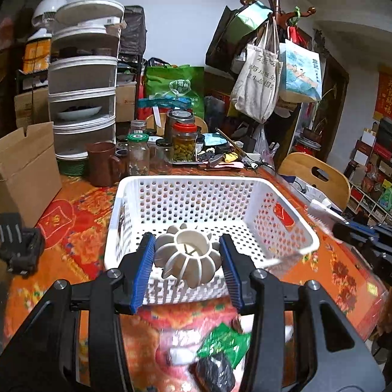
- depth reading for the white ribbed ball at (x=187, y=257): 10.3 centimetres
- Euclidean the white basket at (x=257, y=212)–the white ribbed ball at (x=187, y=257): 33.9 centimetres
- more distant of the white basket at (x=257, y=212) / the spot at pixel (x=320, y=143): The spot at pixel (x=320, y=143)
